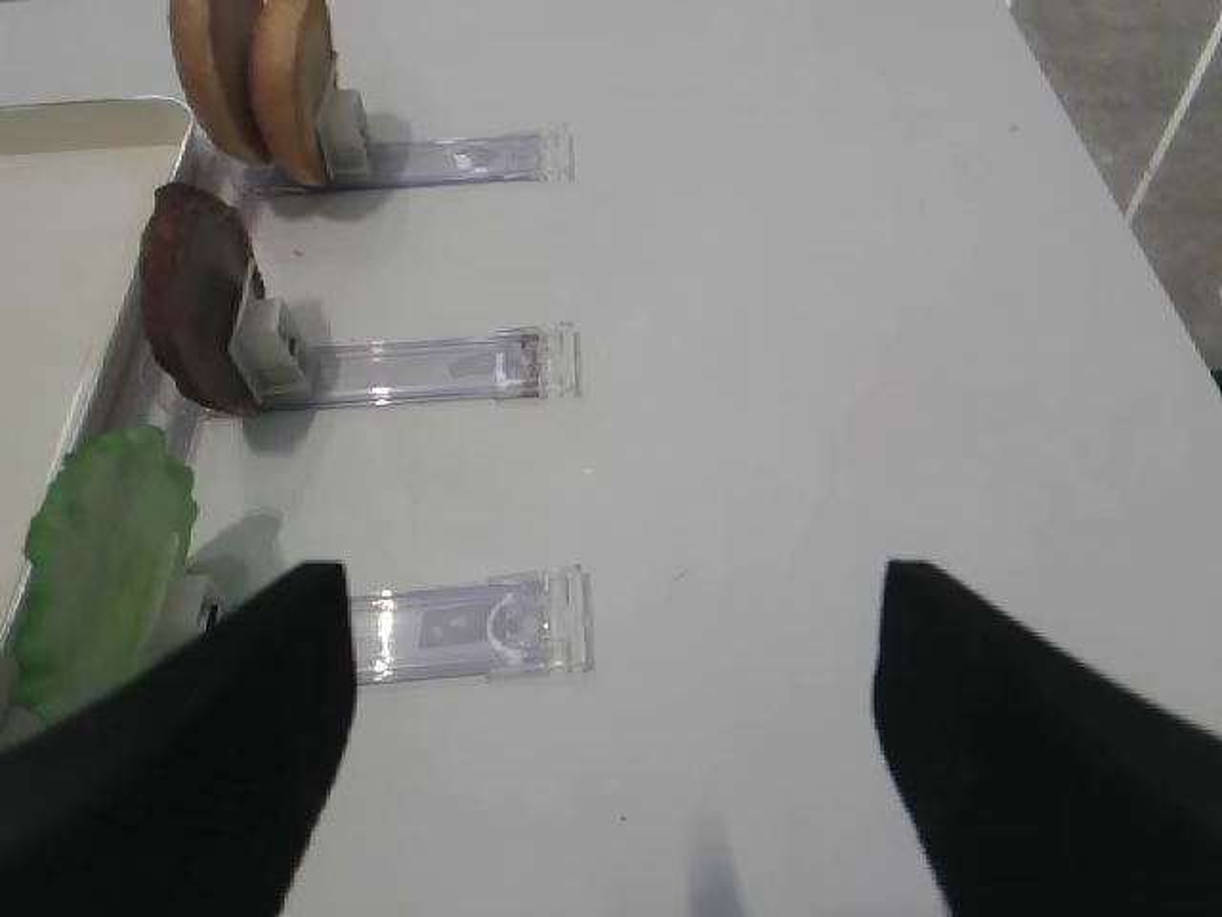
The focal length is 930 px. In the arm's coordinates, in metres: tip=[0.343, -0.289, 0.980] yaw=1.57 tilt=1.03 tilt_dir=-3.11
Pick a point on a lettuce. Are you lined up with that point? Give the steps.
Lettuce: at (100, 554)
Going straight down, the gripper lands: below the image
Offset right in the image ≈ -0.157 m
Offset up in the image ≈ 0.083 m
Image right, in the arm's axes = (cos(yaw), sin(yaw)) = (cos(1.57), sin(1.57)) = (0.001, 1.000)
Image up, in the arm's axes = (-sin(yaw), cos(yaw)) = (-1.000, 0.001)
Move = offset right * image right + offset up * image up = -0.157 * (0.001, 1.000) + 0.083 * (-1.000, 0.001) = (-0.083, -0.157) m
Target = tip + move = (0.343, -0.289) + (-0.083, -0.157) = (0.260, -0.446) m
Length of the move = sqrt((-0.083)^2 + (-0.157)^2) = 0.178 m
Lined up (within 0.02 m)? 0.178 >= 0.02, so no
